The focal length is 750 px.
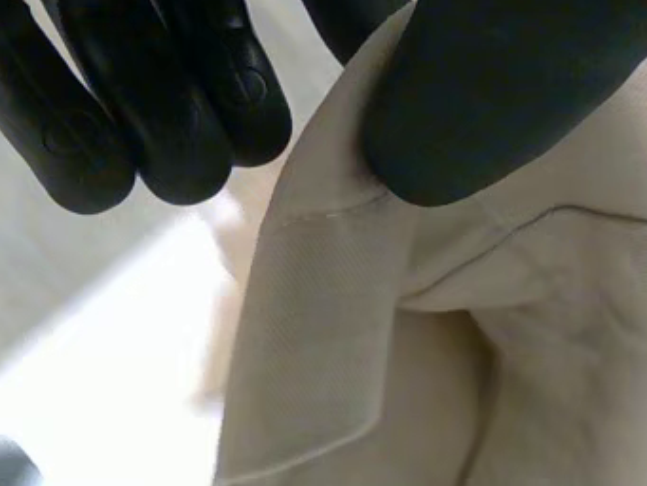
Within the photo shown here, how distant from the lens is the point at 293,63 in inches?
26.14

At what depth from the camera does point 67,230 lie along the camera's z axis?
60.8 centimetres

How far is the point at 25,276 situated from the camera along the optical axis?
60.1 cm

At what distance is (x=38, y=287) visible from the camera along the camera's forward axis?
0.607 m
